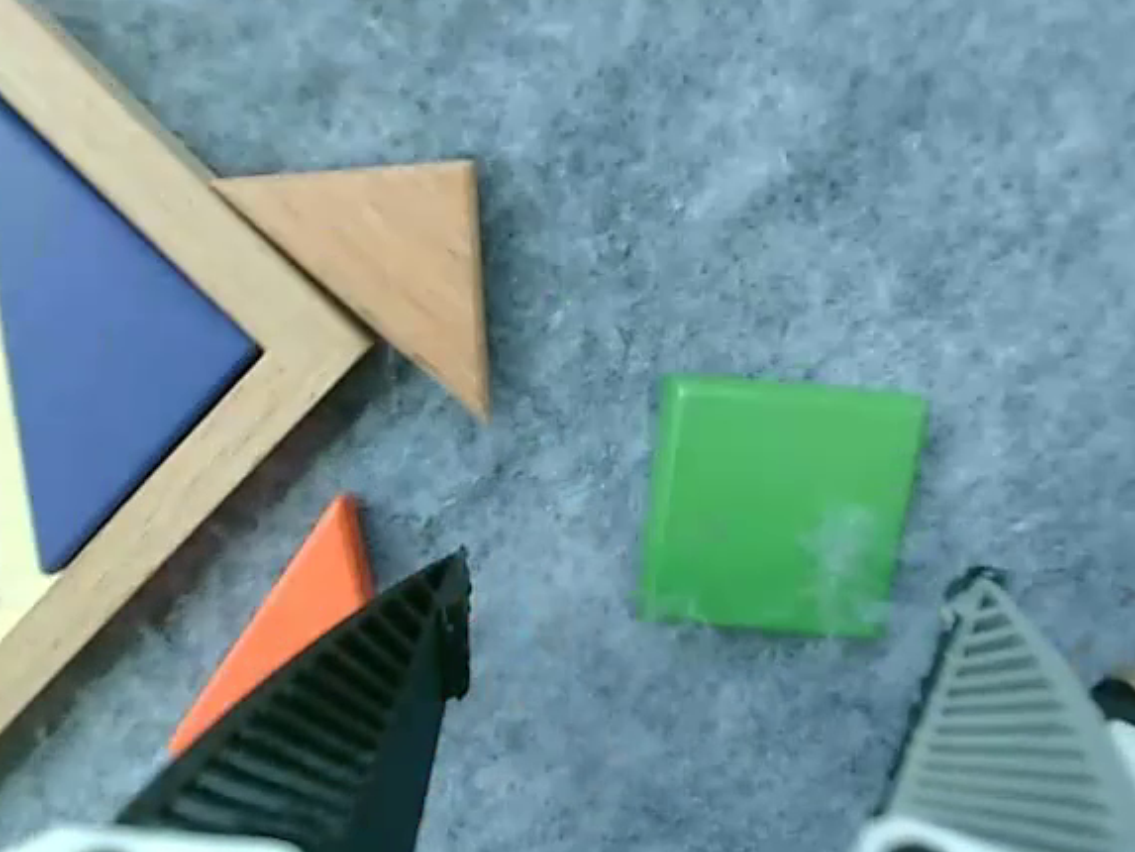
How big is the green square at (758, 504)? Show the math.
Physical size ≈ 3.5 cm
Opposite edges: (650, 493), (906, 519)
Apparent size = √((906 - 650)² + (519 - 493)²) = 257 px
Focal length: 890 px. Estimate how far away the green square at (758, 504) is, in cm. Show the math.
Depth = focal length × physical size / apparent size = 890 × 3.5 / 257 = 12.1 cm
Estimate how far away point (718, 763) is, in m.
0.140
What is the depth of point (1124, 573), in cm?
12.7
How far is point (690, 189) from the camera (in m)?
0.116
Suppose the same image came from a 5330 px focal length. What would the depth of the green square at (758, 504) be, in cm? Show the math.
Depth = focal length × physical size / apparent size = 5330 × 3.5 / 257 = 72.6 cm
